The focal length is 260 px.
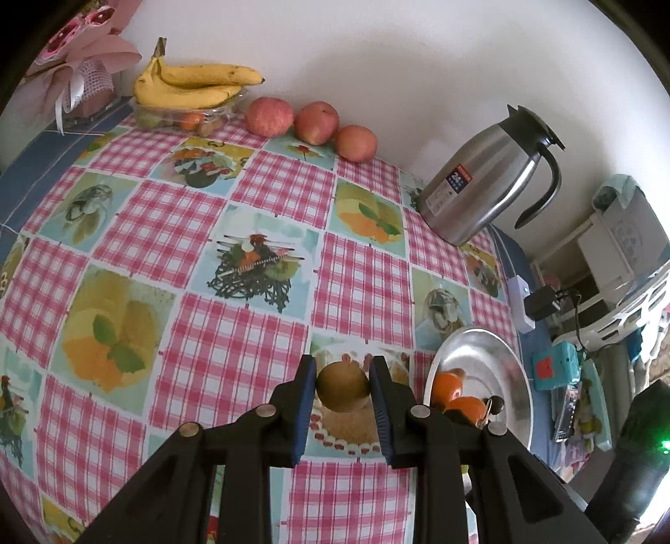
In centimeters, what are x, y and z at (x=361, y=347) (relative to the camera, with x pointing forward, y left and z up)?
(25.5, -2.2, -5.3)

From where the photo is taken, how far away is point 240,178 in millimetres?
288

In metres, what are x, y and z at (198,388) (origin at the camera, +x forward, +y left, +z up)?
(0.176, 0.114, -0.075)

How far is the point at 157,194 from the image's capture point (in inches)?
9.01

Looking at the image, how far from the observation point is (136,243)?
0.650 feet

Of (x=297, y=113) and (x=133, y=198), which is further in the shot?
(x=297, y=113)

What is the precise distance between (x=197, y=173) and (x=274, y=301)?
0.199 meters

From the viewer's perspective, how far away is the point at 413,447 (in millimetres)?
65

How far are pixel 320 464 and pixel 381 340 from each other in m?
0.141

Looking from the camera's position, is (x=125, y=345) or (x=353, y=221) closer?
(x=125, y=345)

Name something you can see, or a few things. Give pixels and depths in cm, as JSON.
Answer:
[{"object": "kiwi", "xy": [342, 388], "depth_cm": 10.8}]

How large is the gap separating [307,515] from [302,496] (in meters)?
0.020

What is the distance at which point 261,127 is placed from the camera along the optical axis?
1.066 ft

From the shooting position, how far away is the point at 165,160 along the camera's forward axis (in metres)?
0.250

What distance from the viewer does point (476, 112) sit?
0.345m

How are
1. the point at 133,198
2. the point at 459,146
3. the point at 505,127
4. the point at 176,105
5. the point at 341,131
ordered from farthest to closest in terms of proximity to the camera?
the point at 459,146, the point at 341,131, the point at 505,127, the point at 176,105, the point at 133,198

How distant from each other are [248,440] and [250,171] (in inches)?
12.85

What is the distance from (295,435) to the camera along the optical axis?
0.070m
